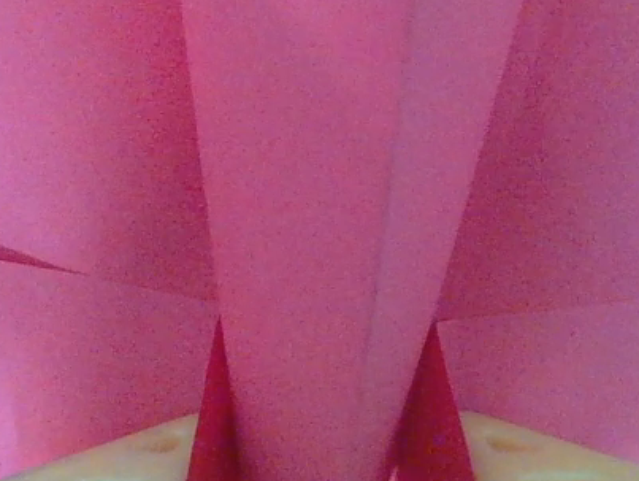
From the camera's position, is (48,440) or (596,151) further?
(48,440)

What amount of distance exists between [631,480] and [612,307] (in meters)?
0.02

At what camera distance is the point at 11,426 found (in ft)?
0.31

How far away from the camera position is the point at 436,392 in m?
0.08

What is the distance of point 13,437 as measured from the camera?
0.309ft

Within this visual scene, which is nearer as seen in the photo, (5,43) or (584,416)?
(5,43)

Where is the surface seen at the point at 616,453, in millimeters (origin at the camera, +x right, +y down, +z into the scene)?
(46, 33, 97)

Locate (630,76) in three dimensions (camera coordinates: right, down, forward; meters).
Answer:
(0.034, -0.018, 0.067)

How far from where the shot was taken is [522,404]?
92mm

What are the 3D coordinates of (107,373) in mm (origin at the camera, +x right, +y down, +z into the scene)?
(-30, 19, 89)

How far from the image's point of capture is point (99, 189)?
0.08 meters

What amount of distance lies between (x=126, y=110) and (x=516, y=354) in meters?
0.06

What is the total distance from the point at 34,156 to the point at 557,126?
6.1cm

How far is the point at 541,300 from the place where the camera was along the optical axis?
0.276ft

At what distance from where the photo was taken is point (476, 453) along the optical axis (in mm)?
76

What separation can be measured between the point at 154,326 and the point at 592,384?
0.06 metres

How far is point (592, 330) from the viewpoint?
0.284 feet

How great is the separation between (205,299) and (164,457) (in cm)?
2.0

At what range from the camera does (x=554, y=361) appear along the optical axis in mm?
89
